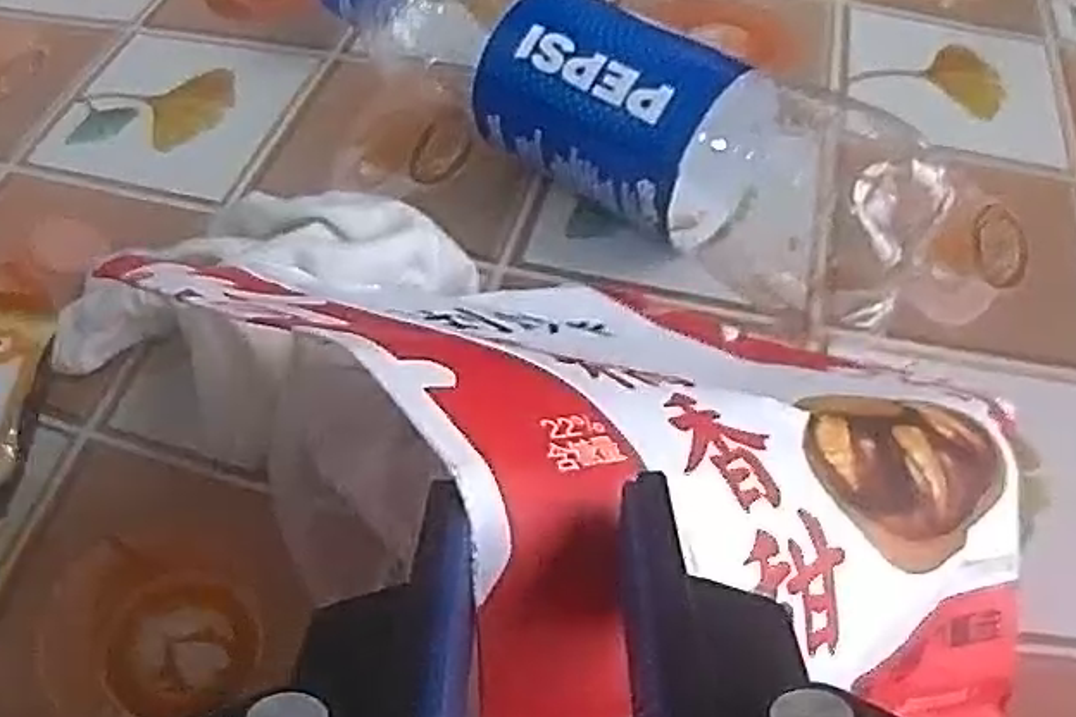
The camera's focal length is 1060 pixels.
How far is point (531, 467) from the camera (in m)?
0.125
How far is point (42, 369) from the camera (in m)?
0.295
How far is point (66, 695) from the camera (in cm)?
22.4
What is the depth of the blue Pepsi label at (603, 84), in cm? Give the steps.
Physical span ≈ 5.5 cm
Endpoints: (556, 180), (637, 17)
Span in the image = sqrt((637 - 556)^2 + (180 - 17)^2) = 182 px
Distance = focal length * physical span / span in the image = 1060 * 5.5 / 182 = 32.0 cm
